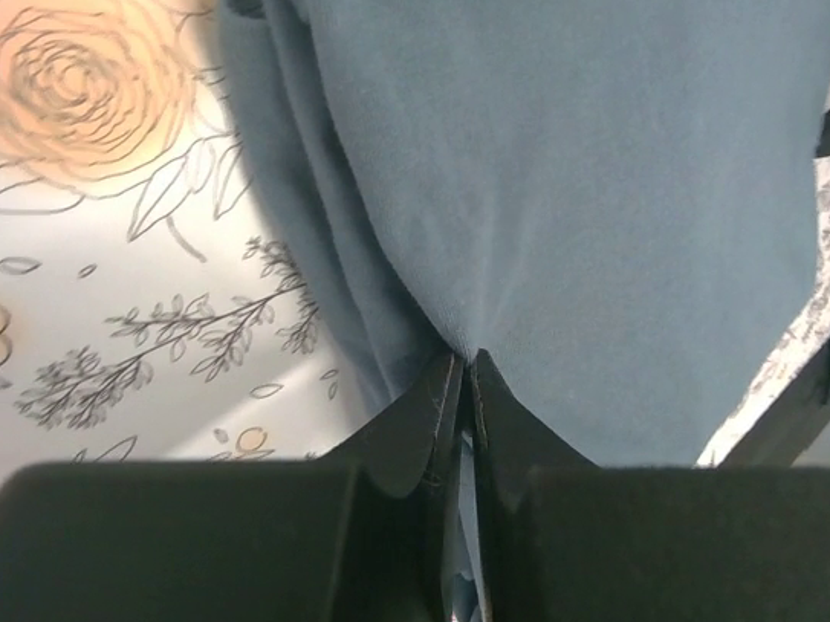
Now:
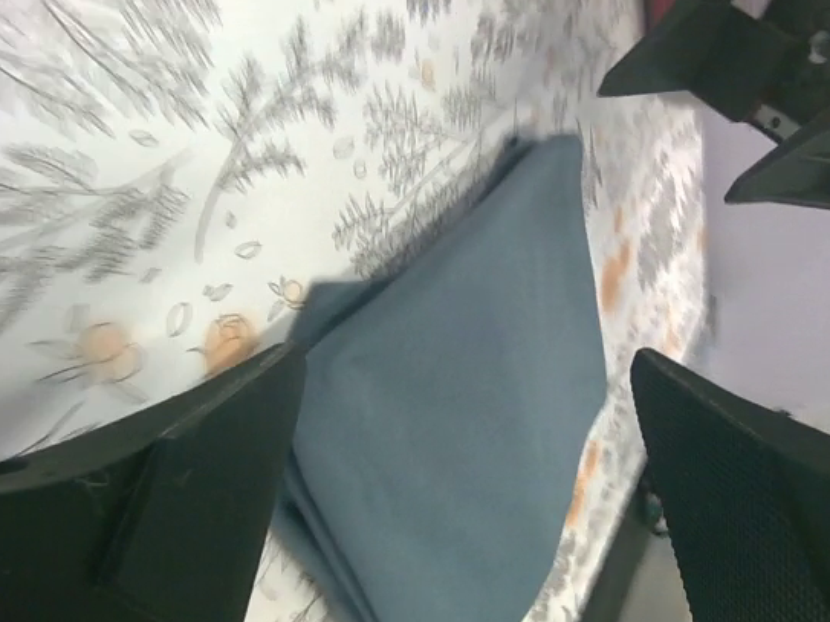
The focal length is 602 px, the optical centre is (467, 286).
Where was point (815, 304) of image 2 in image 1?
out of view
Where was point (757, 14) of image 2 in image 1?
out of view
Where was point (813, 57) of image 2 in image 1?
out of view
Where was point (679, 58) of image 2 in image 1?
out of view
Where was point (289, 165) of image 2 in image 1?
out of view
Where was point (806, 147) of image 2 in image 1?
out of view
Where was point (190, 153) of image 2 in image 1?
out of view
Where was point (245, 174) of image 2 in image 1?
out of view
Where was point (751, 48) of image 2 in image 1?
out of view
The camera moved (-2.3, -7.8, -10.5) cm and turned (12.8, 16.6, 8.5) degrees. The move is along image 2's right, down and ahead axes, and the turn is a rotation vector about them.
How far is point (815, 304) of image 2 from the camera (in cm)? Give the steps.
Same point in image 1: out of view, so can't triangulate
Depth by eye ≈ 84.0 cm
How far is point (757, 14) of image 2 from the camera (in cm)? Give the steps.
Same point in image 1: out of view, so can't triangulate
Depth by eye ≈ 31.6 cm
